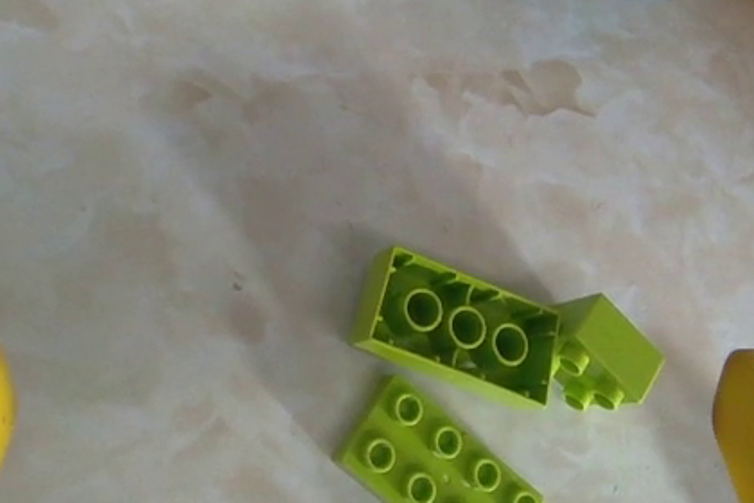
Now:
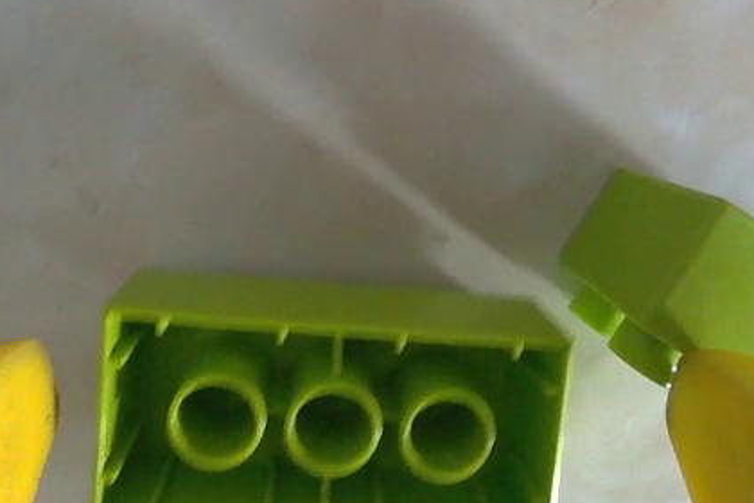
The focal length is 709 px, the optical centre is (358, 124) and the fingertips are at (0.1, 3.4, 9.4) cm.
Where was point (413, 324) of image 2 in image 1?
[504, 289]
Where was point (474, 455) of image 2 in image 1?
[519, 356]
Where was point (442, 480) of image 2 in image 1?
[506, 363]
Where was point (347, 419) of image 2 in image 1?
[471, 326]
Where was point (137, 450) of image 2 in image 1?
[387, 315]
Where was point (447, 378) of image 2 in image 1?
[511, 320]
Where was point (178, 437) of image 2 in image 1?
[406, 312]
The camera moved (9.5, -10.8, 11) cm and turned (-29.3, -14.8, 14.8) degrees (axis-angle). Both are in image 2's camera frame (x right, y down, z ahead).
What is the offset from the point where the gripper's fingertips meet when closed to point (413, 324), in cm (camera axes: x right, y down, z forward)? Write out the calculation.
Match in image 1: (504, 289)
Lens distortion: small
Without the rotation = (504, 289) rotated by (29.3, 14.8, -14.8) degrees = (713, -159)
Parallax in y = -159 - 324 = -483 px
Pixels from centre = -159 - 124 = -283 px
Depth = (focal length * move down - pixels from centre * move ahead) / parallax = (709 * (-10.8) - (-283) * 11) / (-483) = (-7657.2 - (-3113)) / (-483) = -4544.2 / (-483) = 9.4 cm
Right of the camera = (x - centre x) * depth / focal length = (413 - 358) * 9.4 / 709 = 0.7 cm
Down from the camera = (y - centre y) * depth / focal length = (324 - 124) * 9.4 / 709 = 2.7 cm
Offset = (right, down, depth) - fingertips = (0.7, 2.7, 9.4) - (0.1, 3.4, 9.4) = (0.6, -0.7, 0.0) cm
If I closed now, would that point be between the fingertips? yes
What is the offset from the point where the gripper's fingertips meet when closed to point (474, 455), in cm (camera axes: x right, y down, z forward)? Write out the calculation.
Match in image 1: (519, 356)
Lens distortion: small
Without the rotation = (519, 356) rotated by (29.3, 14.8, -14.8) degrees = (737, -89)
Parallax in y = -89 - 455 = -544 px
Pixels from centre = -89 - 124 = -213 px
Depth = (focal length * move down - pixels from centre * move ahead) / parallax = (709 * (-10.8) - (-213) * 11) / (-544) = (-7657.2 - (-2343)) / (-544) = -5314.2 / (-544) = 9.8 cm
Right of the camera = (x - centre x) * depth / focal length = (474 - 358) * 9.8 / 709 = 1.6 cm
Down from the camera = (y - centre y) * depth / focal length = (455 - 124) * 9.8 / 709 = 4.6 cm
Offset = (right, down, depth) - fingertips = (1.6, 4.6, 9.8) - (0.1, 3.4, 9.4) = (1.5, 1.2, 0.4) cm
If I closed now, would that point be between the fingertips? maybe
